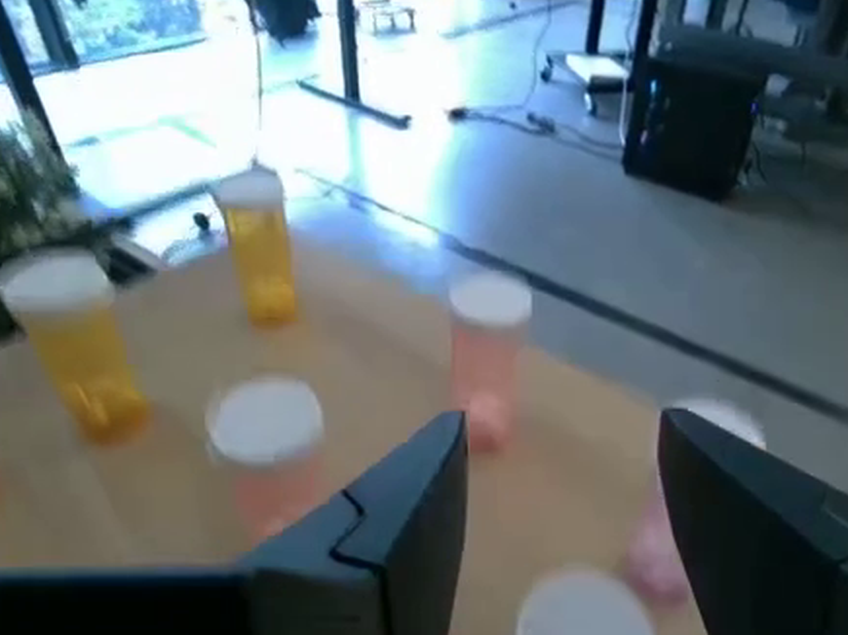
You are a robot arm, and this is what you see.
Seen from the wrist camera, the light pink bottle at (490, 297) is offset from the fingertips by 18 millimetres left.
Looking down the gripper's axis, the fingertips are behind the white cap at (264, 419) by 40 millimetres.
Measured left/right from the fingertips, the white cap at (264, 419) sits 71 millimetres left.
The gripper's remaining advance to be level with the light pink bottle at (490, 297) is 93 millimetres.
